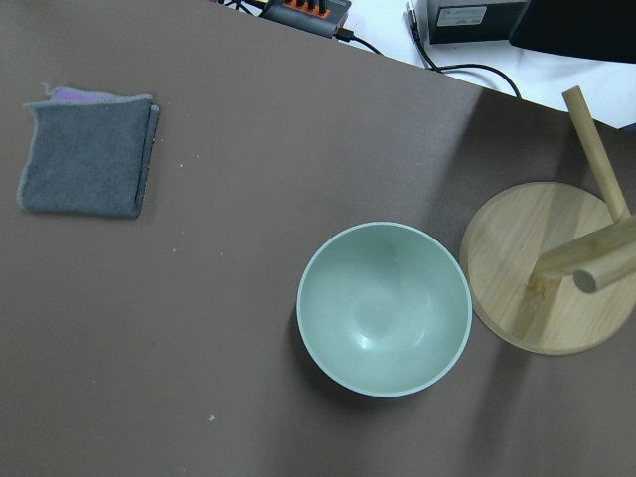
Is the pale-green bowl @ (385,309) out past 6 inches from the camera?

yep

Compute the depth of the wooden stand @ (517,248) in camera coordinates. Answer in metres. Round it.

0.40 metres

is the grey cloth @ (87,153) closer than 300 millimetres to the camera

nope

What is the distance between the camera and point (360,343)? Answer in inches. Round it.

16 inches

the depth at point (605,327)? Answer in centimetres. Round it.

38 centimetres

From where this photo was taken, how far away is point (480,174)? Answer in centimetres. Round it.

43 centimetres

